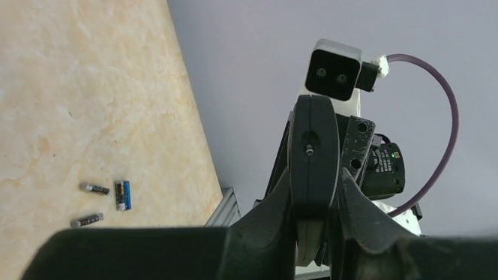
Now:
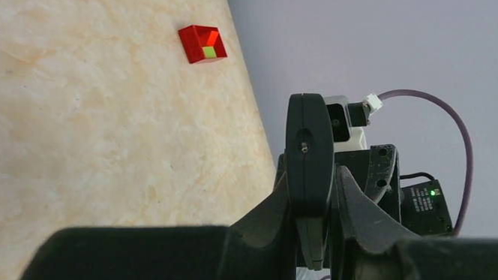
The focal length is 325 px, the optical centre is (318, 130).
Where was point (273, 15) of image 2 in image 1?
out of view
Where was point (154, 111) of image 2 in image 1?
[41, 44]
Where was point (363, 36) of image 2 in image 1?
out of view
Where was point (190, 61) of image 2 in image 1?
out of view
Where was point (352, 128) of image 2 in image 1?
moved
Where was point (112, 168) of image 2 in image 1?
out of view
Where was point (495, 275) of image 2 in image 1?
on the gripper
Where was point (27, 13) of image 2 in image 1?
out of view
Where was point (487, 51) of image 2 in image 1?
[422, 12]
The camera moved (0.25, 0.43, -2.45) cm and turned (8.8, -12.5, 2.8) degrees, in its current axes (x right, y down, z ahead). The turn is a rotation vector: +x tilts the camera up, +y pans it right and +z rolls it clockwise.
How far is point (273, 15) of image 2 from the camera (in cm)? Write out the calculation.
In image 1: out of view, so can't triangulate
Depth by eye ~ 86.8 cm
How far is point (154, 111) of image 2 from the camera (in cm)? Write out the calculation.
In image 1: (41, 44)
Lens distortion: small
Corrected for the turn = (41, 44) rotated by (-8.8, 12.5, -2.8) degrees = (148, 114)
Disparity in x = 148 - 154 = -6 px, too small to triangulate
Depth by eye ~ 47.9 cm
